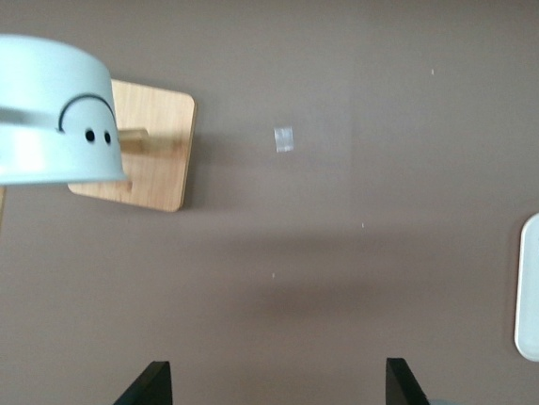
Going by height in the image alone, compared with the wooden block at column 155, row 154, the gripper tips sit lower.
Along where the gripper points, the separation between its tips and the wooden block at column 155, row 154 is 34.8cm.
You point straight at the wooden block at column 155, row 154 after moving 19.5cm to the left and 13.6cm up.
